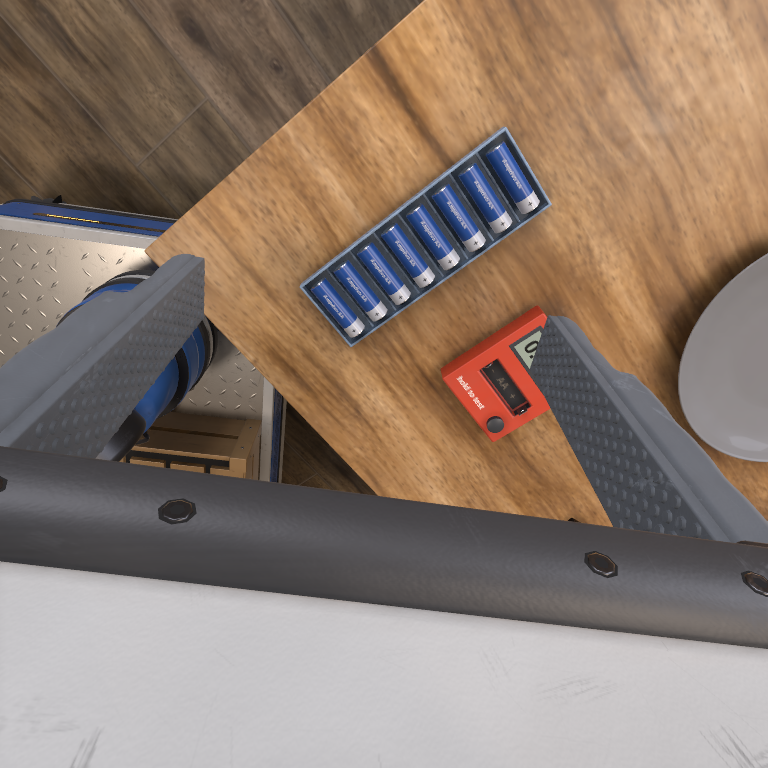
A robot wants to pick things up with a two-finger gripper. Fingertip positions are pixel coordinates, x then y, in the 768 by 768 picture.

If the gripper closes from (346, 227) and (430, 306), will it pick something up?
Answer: Yes

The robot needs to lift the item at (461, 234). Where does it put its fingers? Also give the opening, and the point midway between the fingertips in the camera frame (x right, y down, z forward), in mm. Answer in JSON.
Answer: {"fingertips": [[385, 196], [453, 290]], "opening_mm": 85, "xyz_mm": [27, -101, 394]}

